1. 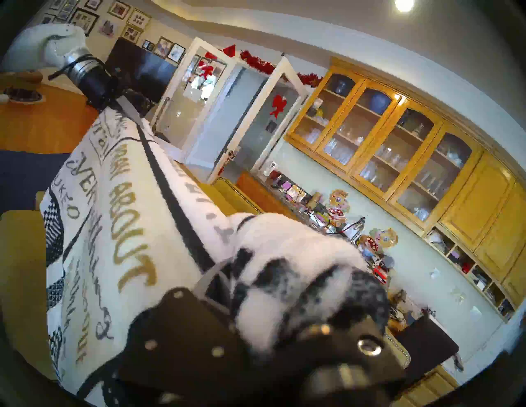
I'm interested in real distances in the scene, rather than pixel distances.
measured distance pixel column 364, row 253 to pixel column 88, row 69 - 7 ft
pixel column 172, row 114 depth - 11 ft
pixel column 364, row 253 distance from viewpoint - 6 ft
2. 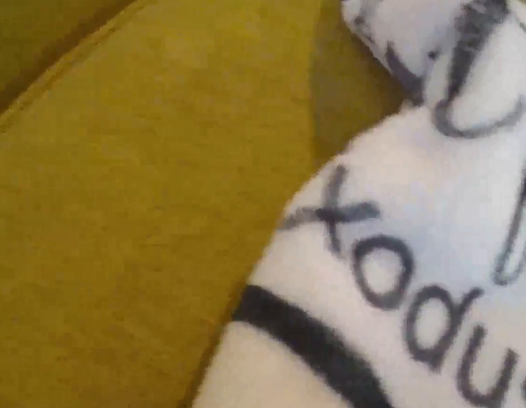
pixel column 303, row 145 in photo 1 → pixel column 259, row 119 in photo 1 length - 2 ft
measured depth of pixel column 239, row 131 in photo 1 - 7 ft
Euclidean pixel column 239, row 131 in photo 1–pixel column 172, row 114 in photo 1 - 7 ft
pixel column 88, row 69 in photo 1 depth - 1 ft
